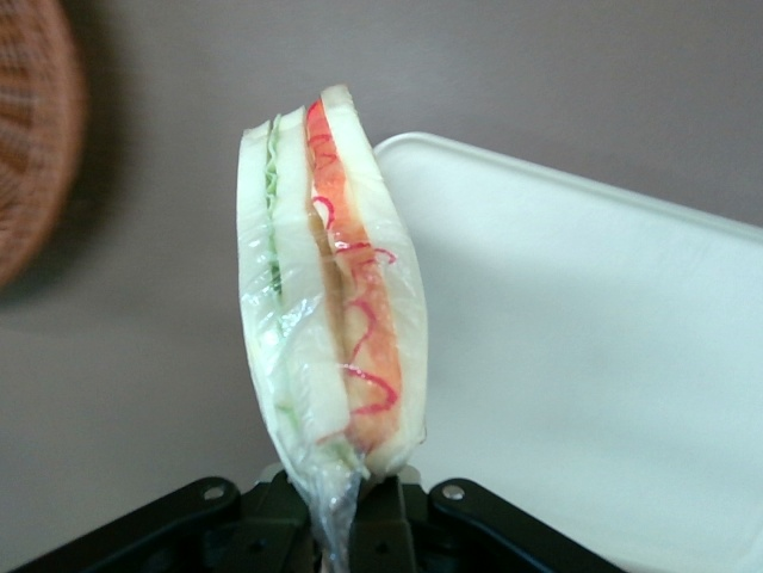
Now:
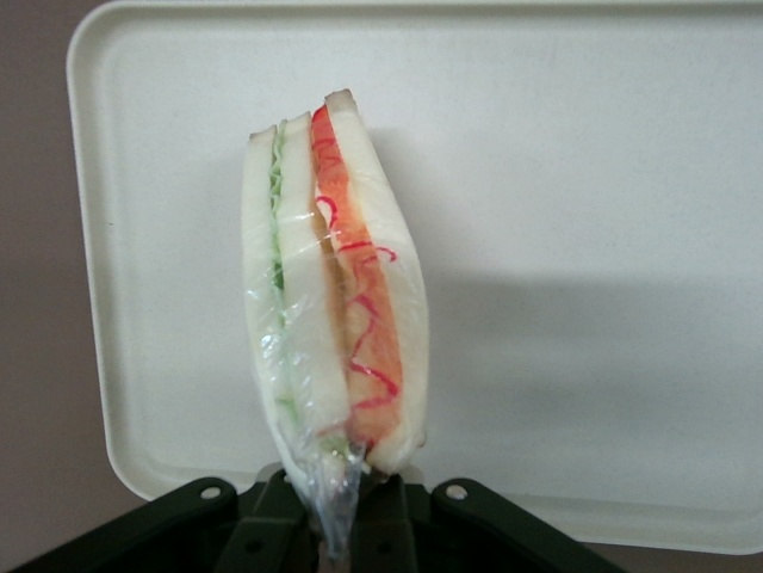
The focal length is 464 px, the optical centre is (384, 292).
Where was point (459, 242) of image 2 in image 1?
[599, 357]
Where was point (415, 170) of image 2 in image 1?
[586, 301]
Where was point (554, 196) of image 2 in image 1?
[674, 342]
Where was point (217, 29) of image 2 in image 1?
[478, 166]
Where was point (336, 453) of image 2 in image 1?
moved
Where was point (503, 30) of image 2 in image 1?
[680, 226]
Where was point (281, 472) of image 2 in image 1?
on the gripper
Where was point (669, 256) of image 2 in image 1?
[734, 398]
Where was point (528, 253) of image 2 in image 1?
[643, 375]
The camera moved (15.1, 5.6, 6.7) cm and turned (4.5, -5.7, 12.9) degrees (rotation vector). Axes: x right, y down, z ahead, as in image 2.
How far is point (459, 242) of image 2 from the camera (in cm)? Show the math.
In image 1: (599, 357)
Lens distortion: small
Corrected for the turn = (599, 357) rotated by (-4.5, 5.7, -12.9) degrees = (674, 340)
Disparity in x = 674 - 459 = 215 px
Pixels from centre = 674 - 384 = 290 px
Depth = (focal length * move right - pixels from centre * move ahead) / disparity = (464 * 15.1 - 290 * 6.7) / 215 = (7006.4 - 1943) / 215 = 5063.4 / 215 = 23.6 cm
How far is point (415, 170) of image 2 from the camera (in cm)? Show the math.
In image 1: (586, 301)
Lens distortion: small
Corrected for the turn = (586, 301) rotated by (-4.5, 5.7, -12.9) degrees = (644, 286)
Disparity in x = 644 - 415 = 229 px
Pixels from centre = 644 - 384 = 260 px
Depth = (focal length * move right - pixels from centre * move ahead) / disparity = (464 * 15.1 - 260 * 6.7) / 229 = (7006.4 - 1742) / 229 = 5264.4 / 229 = 23.0 cm
